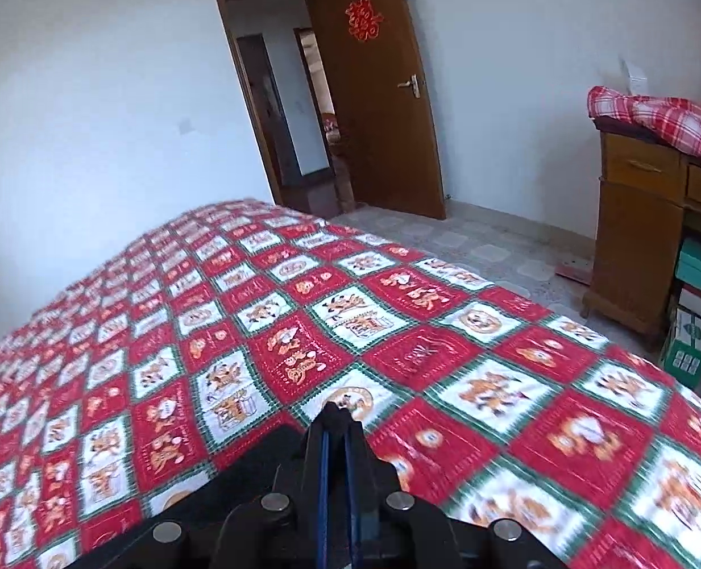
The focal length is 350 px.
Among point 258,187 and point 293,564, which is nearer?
point 293,564

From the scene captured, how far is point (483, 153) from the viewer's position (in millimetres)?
1865

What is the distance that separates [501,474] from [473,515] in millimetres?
36

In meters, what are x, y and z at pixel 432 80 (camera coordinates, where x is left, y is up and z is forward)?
(-0.515, 1.279, 1.863)

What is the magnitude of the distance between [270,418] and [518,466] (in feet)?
0.79

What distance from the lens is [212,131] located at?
1946 millimetres

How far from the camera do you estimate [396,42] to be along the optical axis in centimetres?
179.6

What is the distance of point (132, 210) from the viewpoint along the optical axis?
1780mm

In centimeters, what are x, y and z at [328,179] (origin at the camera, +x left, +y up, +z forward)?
(23.4, 118.5, 380.3)

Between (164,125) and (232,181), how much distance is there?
0.60 meters

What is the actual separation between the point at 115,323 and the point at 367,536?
753mm

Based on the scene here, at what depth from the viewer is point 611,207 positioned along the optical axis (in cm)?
91.5

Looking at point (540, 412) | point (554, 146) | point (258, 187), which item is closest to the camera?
point (540, 412)

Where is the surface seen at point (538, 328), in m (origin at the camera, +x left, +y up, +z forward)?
(-0.218, -0.044, 0.361)

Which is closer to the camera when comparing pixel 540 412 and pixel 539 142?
pixel 540 412

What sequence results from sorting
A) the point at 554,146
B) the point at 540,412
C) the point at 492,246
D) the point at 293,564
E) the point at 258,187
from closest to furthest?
the point at 293,564, the point at 540,412, the point at 554,146, the point at 492,246, the point at 258,187

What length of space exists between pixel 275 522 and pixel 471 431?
8.61 inches

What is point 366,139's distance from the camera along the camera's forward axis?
2507 millimetres

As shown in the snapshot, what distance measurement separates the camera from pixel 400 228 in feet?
7.62

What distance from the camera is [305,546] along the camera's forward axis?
2.26 inches

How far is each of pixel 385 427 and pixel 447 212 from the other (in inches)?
87.33

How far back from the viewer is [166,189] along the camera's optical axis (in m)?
1.88
